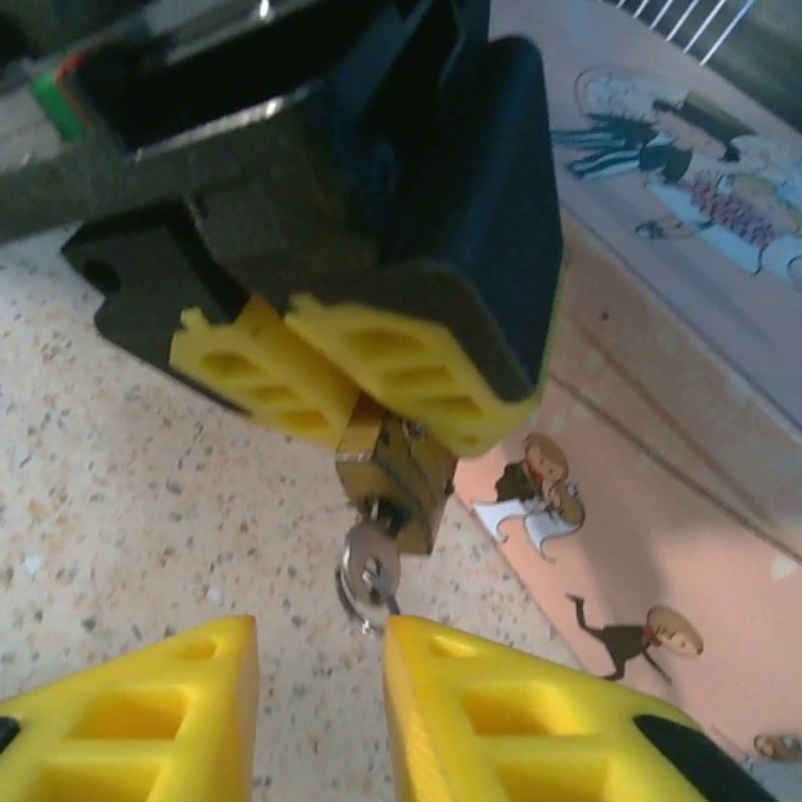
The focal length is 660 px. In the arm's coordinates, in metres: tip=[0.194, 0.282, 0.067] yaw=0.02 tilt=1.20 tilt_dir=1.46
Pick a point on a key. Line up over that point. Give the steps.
Key: at (366, 582)
Going straight down, the gripper lands at: (231, 751)
Offset right in the picture ≈ 0.012 m
Offset up in the picture ≈ 0.018 m
Picture right, in the arm's axes = (cos(yaw), sin(yaw)) = (cos(0.02), sin(0.02)) = (1.000, 0.020)
Picture up, in the arm's axes = (-sin(yaw), cos(yaw)) = (-0.020, 1.000)
Move = offset right × picture right + offset up × picture up = 0.012 × (1.000, 0.020) + 0.018 × (-0.020, 1.000) = (0.012, 0.018) m
Target = tip + move = (0.194, 0.282) + (0.012, 0.018) = (0.206, 0.300) m
Length of the move = √(0.012² + 0.018²) = 0.022 m
Lined up before moving (within 0.02 m)? 0.022 ≥ 0.02, so no
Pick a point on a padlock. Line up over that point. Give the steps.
Padlock: at (390, 483)
Going straight down, the gripper lands at: (231, 751)
Offset right in the picture ≈ 0.012 m
Offset up in the picture ≈ 0.028 m
Picture right, in the arm's axes = (cos(yaw), sin(yaw)) = (cos(0.02), sin(0.02)) = (1.000, 0.020)
Picture up, in the arm's axes = (-sin(yaw), cos(yaw)) = (-0.020, 1.000)
Move = offset right × picture right + offset up × picture up = 0.012 × (1.000, 0.020) + 0.028 × (-0.020, 1.000) = (0.011, 0.028) m
Target = tip + move = (0.194, 0.282) + (0.011, 0.028) = (0.205, 0.310) m
Length of the move = √(0.011² + 0.028²) = 0.030 m
Lined up before moving (within 0.02 m)? 0.030 ≥ 0.02, so no
